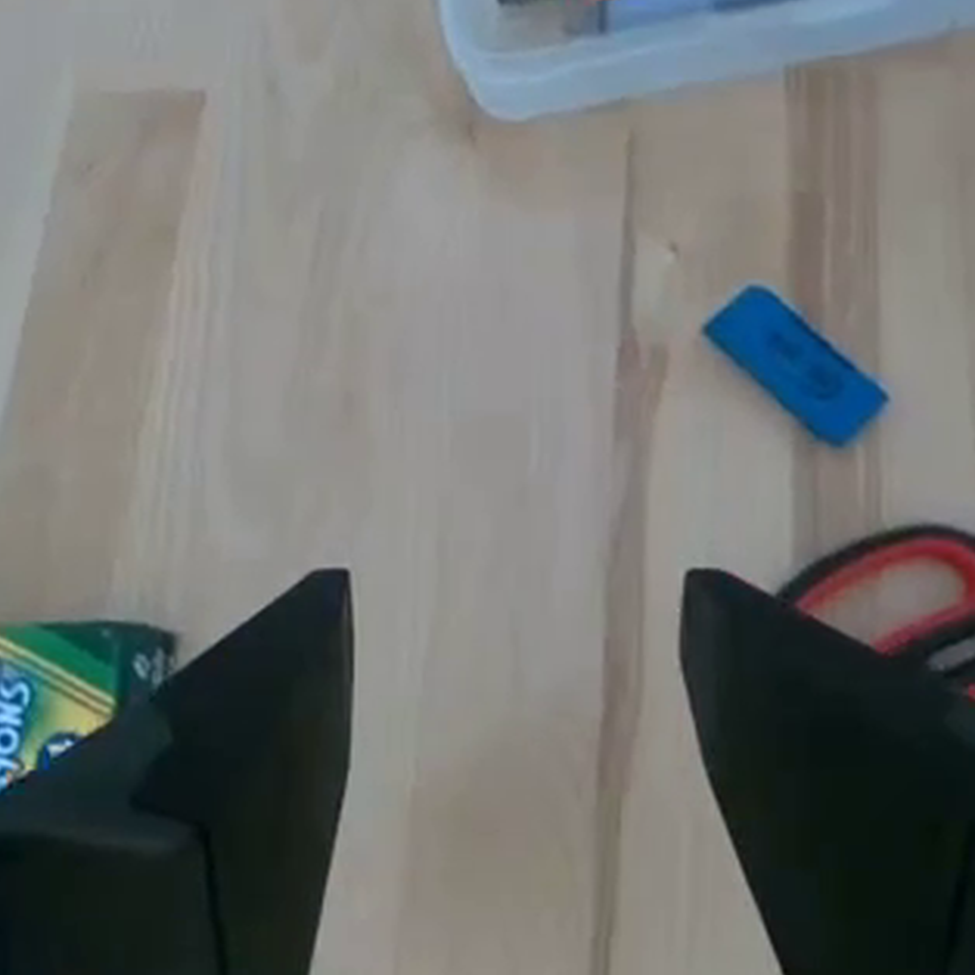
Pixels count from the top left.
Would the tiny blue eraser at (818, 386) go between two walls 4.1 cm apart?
Yes
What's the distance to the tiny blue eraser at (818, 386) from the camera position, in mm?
266 mm.
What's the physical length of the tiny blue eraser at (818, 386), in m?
Probably 0.049 m.
